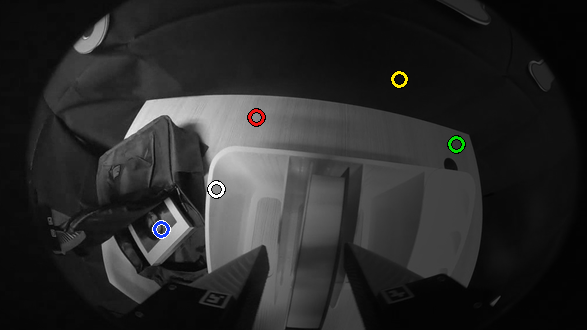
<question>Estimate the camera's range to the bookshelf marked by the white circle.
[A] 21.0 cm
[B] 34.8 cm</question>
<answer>[A]</answer>
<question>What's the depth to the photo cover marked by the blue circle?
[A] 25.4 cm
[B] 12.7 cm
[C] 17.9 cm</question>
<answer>[A]</answer>
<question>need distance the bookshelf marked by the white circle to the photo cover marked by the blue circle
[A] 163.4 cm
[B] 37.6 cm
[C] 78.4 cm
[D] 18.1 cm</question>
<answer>[D]</answer>
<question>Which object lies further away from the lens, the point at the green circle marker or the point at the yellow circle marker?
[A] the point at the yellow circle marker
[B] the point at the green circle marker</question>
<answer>[B]</answer>
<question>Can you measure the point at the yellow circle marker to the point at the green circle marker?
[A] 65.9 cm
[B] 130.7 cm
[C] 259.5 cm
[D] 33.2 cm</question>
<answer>[D]</answer>
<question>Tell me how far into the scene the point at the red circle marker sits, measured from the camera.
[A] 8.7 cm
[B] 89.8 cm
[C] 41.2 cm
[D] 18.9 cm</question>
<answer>[C]</answer>
